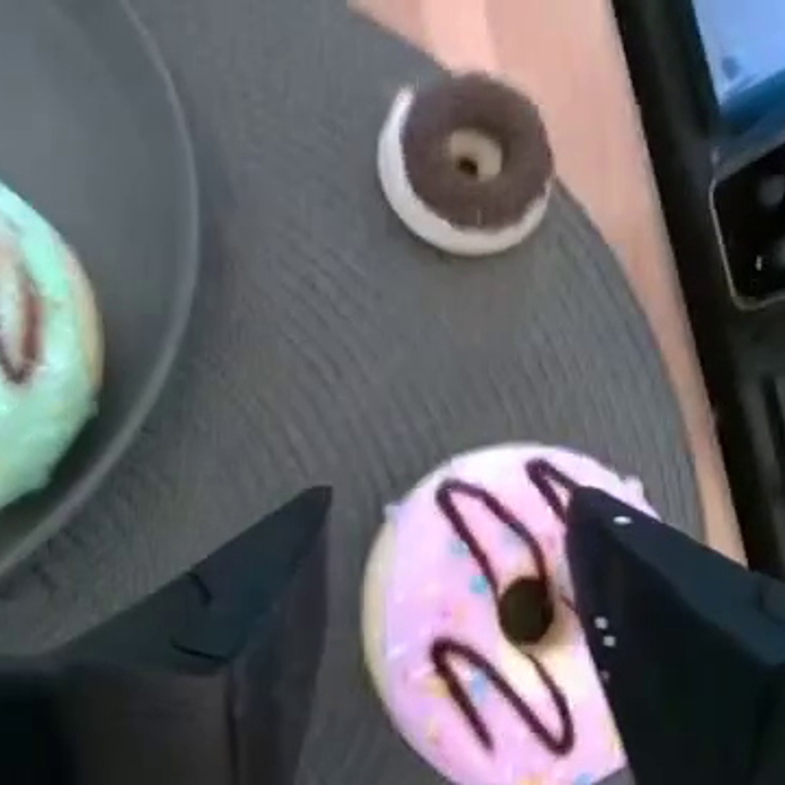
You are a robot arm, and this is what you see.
Q1. sideways and vertical correction to aim the gripper at the small chocolate donut at (467, 160)?
A1. Move the gripper 11 millimeters to the right and 51 millimeters up.

Q2. How do I get my jaws over to the pink donut at (502, 616)? Need all three directions.
A2. 16 millimeters to the right, 45 millimeters down and 37 millimeters forward, relative to the hand.

Q3. Suppose you drive the end effector forward by 200 millimeters. Would you still come up short of the small chocolate donut at (467, 160)? Return a boolean.
A3. False

